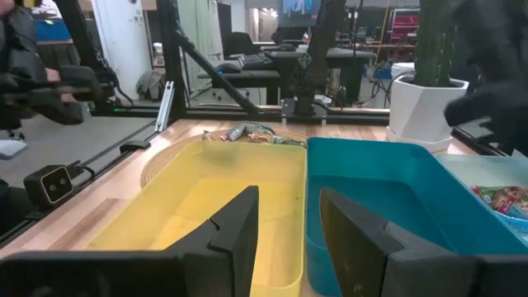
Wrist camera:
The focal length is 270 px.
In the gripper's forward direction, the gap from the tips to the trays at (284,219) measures 0.217 m.
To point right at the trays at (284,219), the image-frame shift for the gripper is down.
